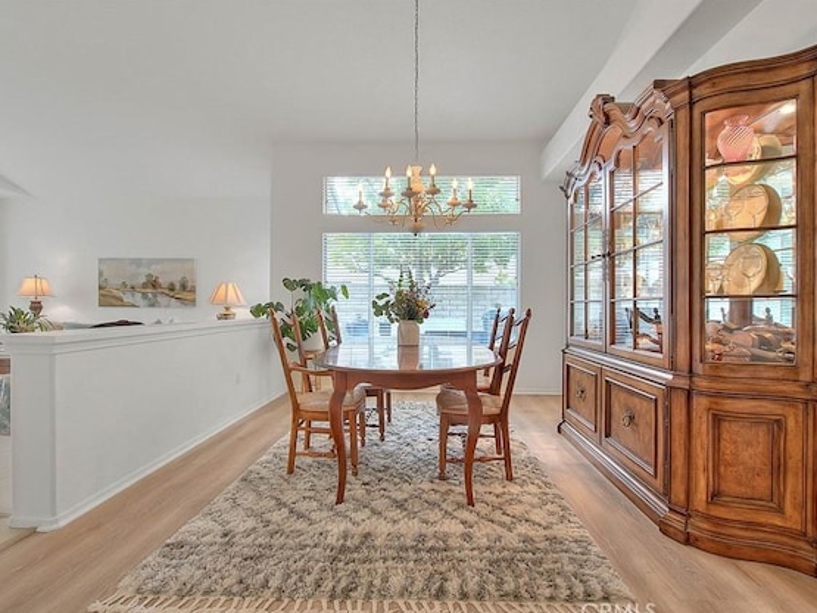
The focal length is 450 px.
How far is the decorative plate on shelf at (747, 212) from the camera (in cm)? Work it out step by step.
Opposite edges: (720, 217), (781, 216)
Real size ≈ 27.6 cm
Size in pixels = √((781 - 720)² + (217 - 216)²) = 61 px
Depth = focal length · real size / size in pixels = 450 · 27.6 / 61 = 203.6 cm
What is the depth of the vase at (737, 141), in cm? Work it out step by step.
Opposite edges: (737, 116), (736, 162)
Real size ≈ 21.3 cm
Size in pixels = √((737 - 736)² + (162 - 116)²) = 46 px
Depth = focal length · real size / size in pixels = 450 · 21.3 / 46 = 208.4 cm
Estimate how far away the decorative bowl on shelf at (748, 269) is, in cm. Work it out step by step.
Opposite edges: (722, 270), (781, 270)
Real size ≈ 26.9 cm
Size in pixels = 781 - 722 = 59 px
Depth = focal length · real size / size in pixels = 450 · 26.9 / 59 = 205.2 cm
